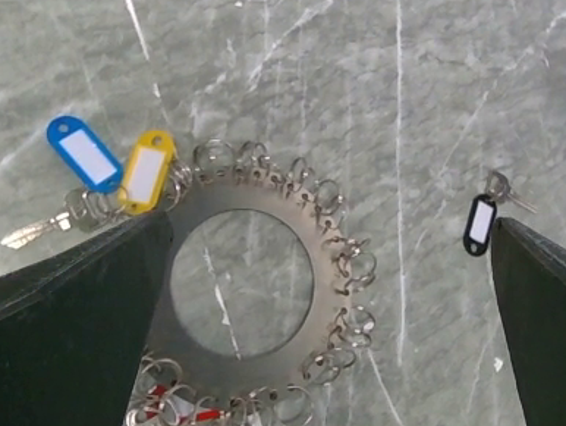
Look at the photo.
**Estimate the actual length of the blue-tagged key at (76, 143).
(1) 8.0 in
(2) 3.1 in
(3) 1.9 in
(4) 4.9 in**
(3) 1.9 in

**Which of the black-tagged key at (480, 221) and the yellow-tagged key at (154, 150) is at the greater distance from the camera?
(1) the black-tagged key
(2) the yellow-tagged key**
(1) the black-tagged key

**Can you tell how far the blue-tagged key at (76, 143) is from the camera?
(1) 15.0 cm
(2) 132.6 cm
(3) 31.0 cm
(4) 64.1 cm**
(3) 31.0 cm

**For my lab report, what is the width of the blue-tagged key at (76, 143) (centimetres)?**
2.0 cm

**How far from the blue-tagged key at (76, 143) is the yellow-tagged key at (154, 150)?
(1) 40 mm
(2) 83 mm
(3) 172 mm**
(1) 40 mm

